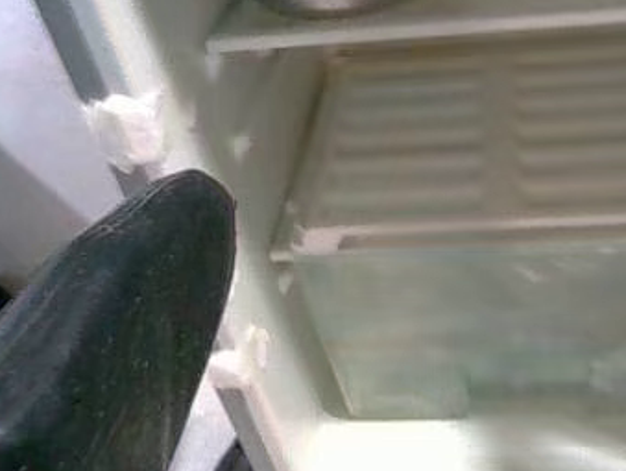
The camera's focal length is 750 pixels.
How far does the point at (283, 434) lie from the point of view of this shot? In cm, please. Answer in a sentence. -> The point at (283, 434) sits about 61.9 cm away.
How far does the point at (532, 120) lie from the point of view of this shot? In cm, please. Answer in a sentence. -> The point at (532, 120) sits about 58.8 cm away.
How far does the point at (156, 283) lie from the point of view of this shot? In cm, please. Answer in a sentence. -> The point at (156, 283) sits about 7.9 cm away.
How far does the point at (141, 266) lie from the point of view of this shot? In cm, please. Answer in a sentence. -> The point at (141, 266) sits about 7.7 cm away.
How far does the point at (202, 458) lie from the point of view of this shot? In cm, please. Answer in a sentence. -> The point at (202, 458) sits about 101.0 cm away.
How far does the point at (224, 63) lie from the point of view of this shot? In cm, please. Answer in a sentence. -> The point at (224, 63) sits about 48.8 cm away.
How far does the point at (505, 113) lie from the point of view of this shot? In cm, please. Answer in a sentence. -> That's 60.3 cm.
